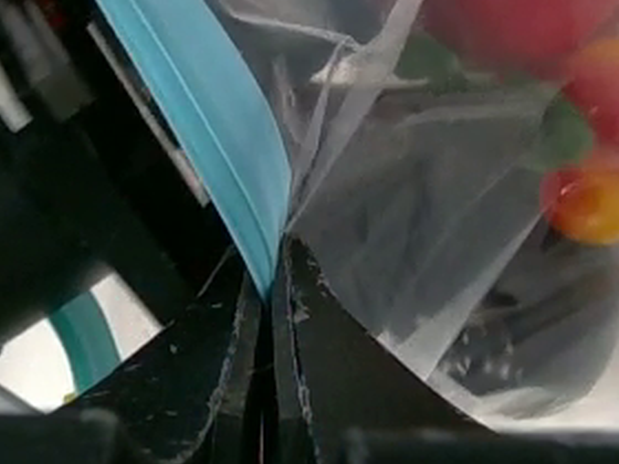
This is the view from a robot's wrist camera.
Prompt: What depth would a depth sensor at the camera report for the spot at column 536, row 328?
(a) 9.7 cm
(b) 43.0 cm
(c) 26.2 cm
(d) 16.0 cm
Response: c

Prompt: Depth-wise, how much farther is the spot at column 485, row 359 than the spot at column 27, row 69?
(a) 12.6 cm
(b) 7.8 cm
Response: a

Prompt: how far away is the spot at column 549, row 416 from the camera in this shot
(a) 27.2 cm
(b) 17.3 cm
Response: a

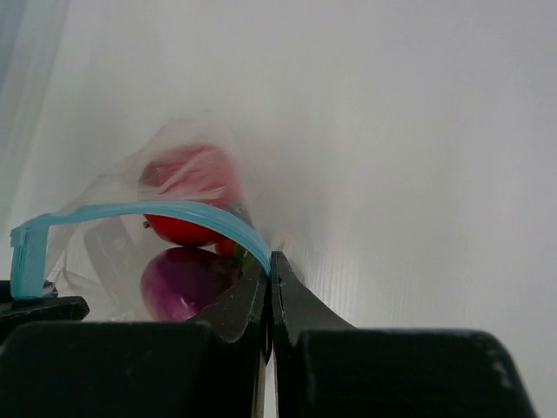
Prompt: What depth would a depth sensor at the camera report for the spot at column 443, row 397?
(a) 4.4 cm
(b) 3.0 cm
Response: b

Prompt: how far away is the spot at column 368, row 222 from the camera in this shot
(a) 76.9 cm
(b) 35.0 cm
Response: b

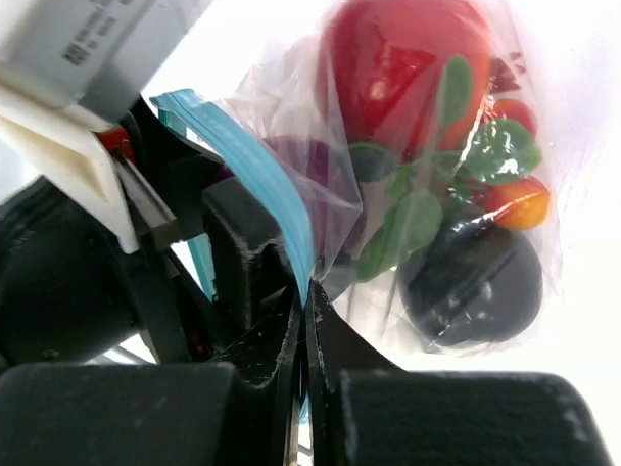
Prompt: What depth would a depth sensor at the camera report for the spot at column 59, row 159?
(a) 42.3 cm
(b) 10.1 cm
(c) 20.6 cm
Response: b

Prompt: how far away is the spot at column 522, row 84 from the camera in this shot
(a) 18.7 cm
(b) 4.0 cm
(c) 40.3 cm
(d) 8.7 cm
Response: a

